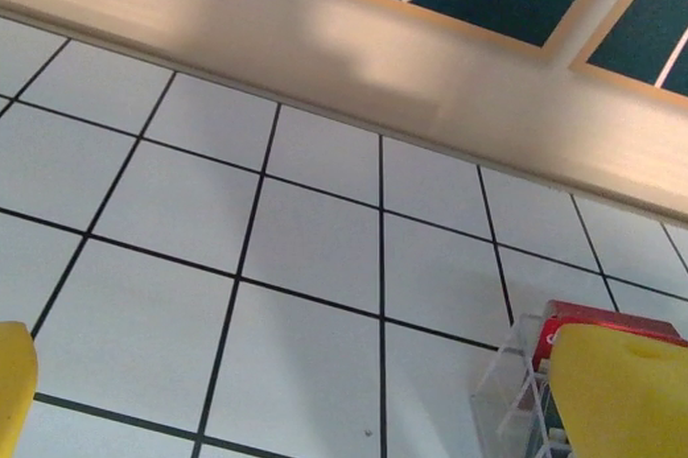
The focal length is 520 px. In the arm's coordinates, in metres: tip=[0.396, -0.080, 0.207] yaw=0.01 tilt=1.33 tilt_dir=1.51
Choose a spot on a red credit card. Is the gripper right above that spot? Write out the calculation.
Red credit card: at (560, 312)
Where the gripper would land: below the picture
Error right in the picture ≈ 0.191 m
Error up in the picture ≈ 0.114 m
Picture right, in the arm's axes = (cos(yaw), sin(yaw)) = (cos(0.01), sin(0.01)) = (1.000, 0.010)
Picture up, in the arm's axes = (-sin(yaw), cos(yaw)) = (-0.010, 1.000)
Move = error right * picture right + error up * picture up = 0.191 * (1.000, 0.010) + 0.114 * (-0.010, 1.000) = (0.190, 0.116) m
New position = tip + move = (0.396, -0.080) + (0.190, 0.116) = (0.586, 0.036) m
Length of the move = sqrt(0.190^2 + 0.116^2) = 0.223 m
Lined up (within 0.02 m)? 0.223 >= 0.02, so no
